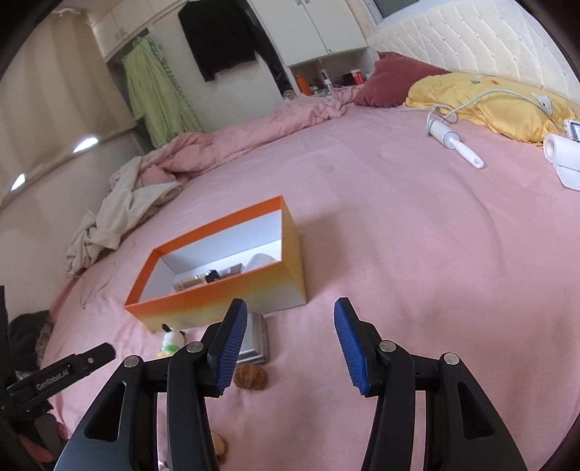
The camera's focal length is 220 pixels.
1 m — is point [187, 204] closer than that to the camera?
yep
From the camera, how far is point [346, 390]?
I'd say 0.140 m.
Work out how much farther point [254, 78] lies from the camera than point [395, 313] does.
It's 1.059 m farther away.
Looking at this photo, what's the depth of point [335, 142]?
Close to 0.584 m.
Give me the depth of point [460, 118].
0.416 m.
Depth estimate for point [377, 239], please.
Its depth is about 0.246 m.
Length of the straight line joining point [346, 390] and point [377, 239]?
Estimated: 0.169 m.
